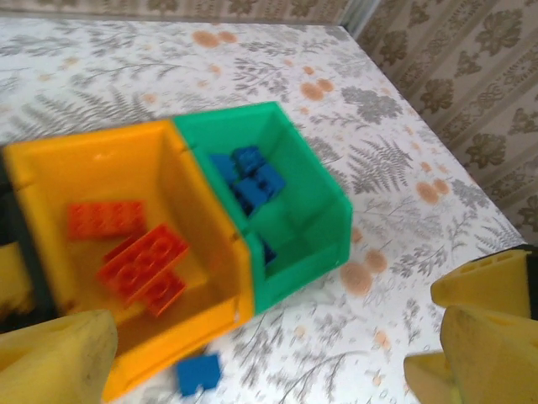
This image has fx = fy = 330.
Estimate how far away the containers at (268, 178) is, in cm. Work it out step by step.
True size ≈ 18.1 cm
Opposite edges: (238, 108), (313, 280)
Size in pixels = √((313 − 238)² + (280 − 108)²) = 188 px
Distance from the camera = focal length × true size ÷ size in pixels = 330 × 18.1 ÷ 188 = 31.8 cm
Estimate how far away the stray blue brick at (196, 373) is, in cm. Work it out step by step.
True size ≈ 3.1 cm
Opposite edges: (176, 380), (220, 367)
Size in pixels = √((220 − 176)² + (380 − 367)²) = 46 px
Distance from the camera = focal length × true size ÷ size in pixels = 330 × 3.1 ÷ 46 = 22.2 cm
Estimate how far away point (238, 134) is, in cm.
34.7
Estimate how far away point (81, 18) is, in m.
0.441
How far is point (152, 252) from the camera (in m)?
0.253
